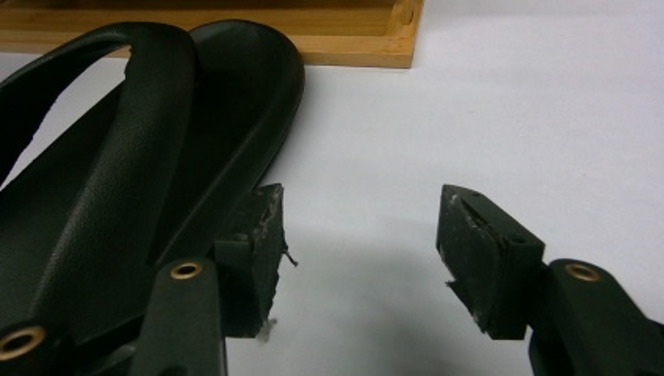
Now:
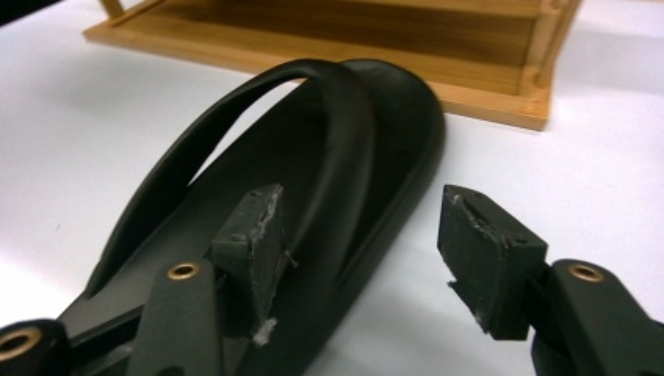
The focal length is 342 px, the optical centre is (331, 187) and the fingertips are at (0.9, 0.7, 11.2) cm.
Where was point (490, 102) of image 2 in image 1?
[355, 46]
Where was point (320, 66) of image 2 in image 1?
[133, 28]
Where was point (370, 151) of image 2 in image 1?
[187, 115]
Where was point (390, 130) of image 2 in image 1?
[245, 92]
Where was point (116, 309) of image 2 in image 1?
out of view
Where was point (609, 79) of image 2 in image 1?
[476, 7]
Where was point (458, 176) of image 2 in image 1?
[321, 127]
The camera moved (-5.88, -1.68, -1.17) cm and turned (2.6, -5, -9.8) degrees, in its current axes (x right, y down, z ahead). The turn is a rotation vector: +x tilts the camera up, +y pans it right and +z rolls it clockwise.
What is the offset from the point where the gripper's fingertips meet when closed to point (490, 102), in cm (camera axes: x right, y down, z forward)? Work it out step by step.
Match in image 1: (355, 46)
Lens distortion: small
Without the rotation = (355, 46) rotated by (-2.6, 5, 9.8) degrees = (407, 71)
Shift in x = 407 - 490 = -83 px
Pixels from centre = 407 - 331 = 76 px
Depth = (focal length * move right - pixels from centre * move ahead) / shift = (342 * (-5.88) - 76 * (-1.17)) / (-83) = (-2010.96 - (-88.92)) / (-83) = -1922.04 / (-83) = 23.2 cm
Right of the camera ~ 10.9 cm
Down from the camera ~ -5.8 cm
From the fingertips = (right, down, depth) - fingertips = (10.9, -5.8, 23.2) - (0.9, 0.7, 11.2) = (10.0, -6.5, 12.0) cm
Between the fingers? no
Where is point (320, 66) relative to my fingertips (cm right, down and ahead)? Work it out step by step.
Match in image 1: (133, 28)
Lens distortion: small
Without the rotation = (133, 28) rotated by (-2.6, 5, 9.8) degrees = (201, 26)
Shift in x = 201 - 320 = -119 px
Pixels from centre = 201 - 331 = -130 px
Depth = (focal length * move right - pixels from centre * move ahead) / shift = (342 * (-5.88) - (-130) * (-1.17)) / (-119) = (-2010.96 - 152.1) / (-119) = -2163.06 / (-119) = 18.2 cm
Right of the camera = (x - centre x) * depth / focal length = (320 - 331) * 18.2 / 342 = -0.6 cm
Down from the camera = (y - centre y) * depth / focal length = (66 - 187) * 18.2 / 342 = -6.4 cm
From the fingertips = (right, down, depth) - fingertips = (-0.6, -6.4, 18.2) - (0.9, 0.7, 11.2) = (-1.5, -7.1, 7.0) cm
Between the fingers? no
